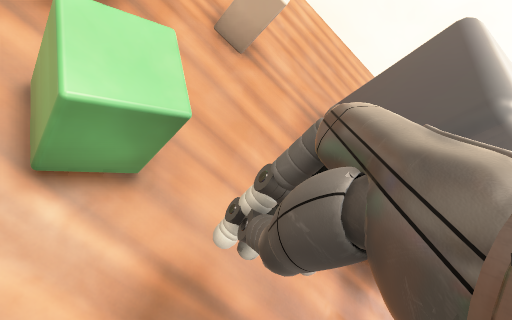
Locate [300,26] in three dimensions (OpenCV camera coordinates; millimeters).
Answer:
(66, -198, 481)

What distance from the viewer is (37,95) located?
16.9 cm

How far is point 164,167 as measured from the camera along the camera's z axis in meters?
0.229

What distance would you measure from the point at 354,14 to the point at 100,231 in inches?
59.19

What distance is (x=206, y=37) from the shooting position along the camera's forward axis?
0.325 m

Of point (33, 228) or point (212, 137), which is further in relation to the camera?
point (212, 137)

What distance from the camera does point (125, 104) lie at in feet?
0.469

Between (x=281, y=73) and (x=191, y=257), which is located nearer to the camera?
(x=191, y=257)

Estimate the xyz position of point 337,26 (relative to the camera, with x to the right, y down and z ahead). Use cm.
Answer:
(37.1, -60.8, 147.6)

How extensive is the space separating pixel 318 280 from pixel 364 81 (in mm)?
383

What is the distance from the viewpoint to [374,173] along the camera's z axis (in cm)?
7.4

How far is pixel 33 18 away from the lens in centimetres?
21.5

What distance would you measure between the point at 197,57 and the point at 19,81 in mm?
149

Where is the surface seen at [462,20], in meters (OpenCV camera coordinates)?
(0.183, -0.124, 0.287)

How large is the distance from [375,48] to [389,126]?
1580 millimetres

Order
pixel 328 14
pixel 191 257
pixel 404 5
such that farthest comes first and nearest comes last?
pixel 328 14, pixel 404 5, pixel 191 257

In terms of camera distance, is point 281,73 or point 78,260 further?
point 281,73

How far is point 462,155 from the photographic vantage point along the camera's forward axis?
0.204 feet

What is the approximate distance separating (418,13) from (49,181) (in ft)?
5.052

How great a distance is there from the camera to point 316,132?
0.120 meters

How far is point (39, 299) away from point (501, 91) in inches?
11.01

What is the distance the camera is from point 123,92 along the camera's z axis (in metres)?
0.144

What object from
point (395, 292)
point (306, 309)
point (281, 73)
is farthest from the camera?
point (281, 73)
